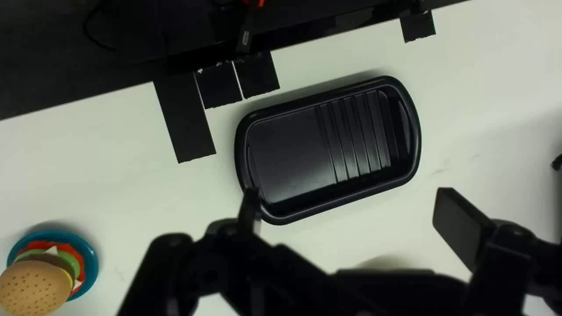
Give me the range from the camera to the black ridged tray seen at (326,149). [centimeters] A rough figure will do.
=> roughly 45 cm
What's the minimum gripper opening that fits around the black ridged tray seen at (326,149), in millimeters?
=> roughly 159 mm
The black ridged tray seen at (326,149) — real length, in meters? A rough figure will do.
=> roughly 0.27 m
